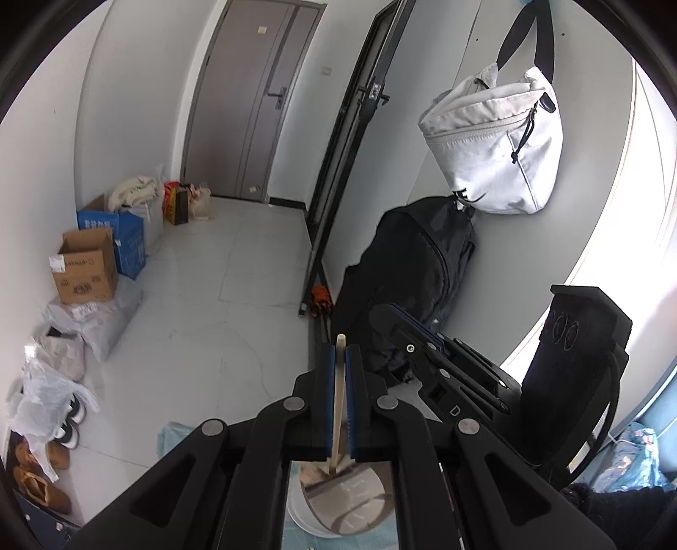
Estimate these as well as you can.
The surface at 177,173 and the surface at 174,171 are 0.041 meters apart.
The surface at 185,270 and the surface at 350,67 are 2.037 meters apart.
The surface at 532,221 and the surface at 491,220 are 0.095 meters apart.
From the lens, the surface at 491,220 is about 0.427 meters away.
